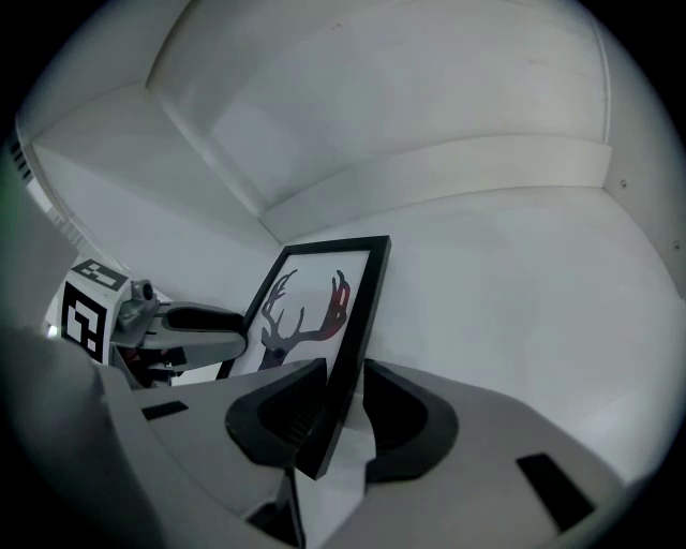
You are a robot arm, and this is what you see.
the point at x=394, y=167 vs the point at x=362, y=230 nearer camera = The point at x=394, y=167
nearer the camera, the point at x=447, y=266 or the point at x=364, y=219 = The point at x=447, y=266
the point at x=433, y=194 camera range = 9 inches
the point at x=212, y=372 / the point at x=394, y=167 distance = 19 inches
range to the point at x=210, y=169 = 9 inches
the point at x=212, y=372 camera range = 9 inches
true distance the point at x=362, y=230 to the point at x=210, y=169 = 12 inches
